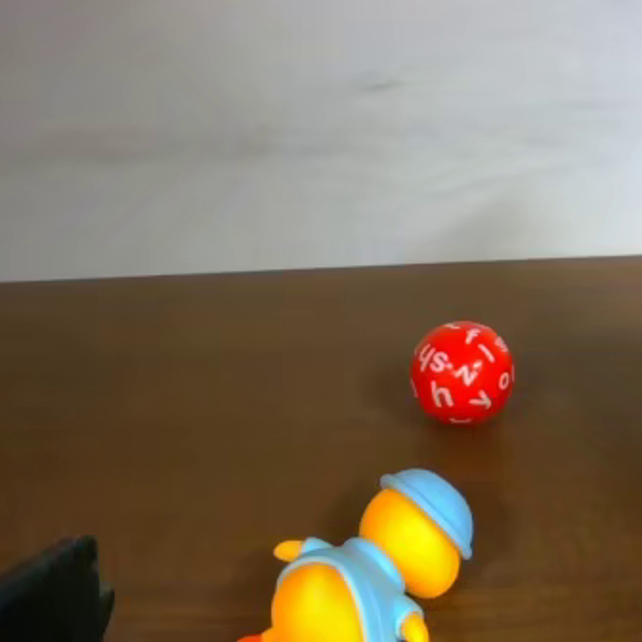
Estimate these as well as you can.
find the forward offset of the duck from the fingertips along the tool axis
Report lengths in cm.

9.8 cm forward.

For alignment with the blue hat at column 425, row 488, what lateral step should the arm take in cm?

Roughly 0.9 cm to the right.

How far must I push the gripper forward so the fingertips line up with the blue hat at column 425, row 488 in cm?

15.9 cm along the approach axis.

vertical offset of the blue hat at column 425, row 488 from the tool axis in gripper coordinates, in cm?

Shift 11.4 cm down.

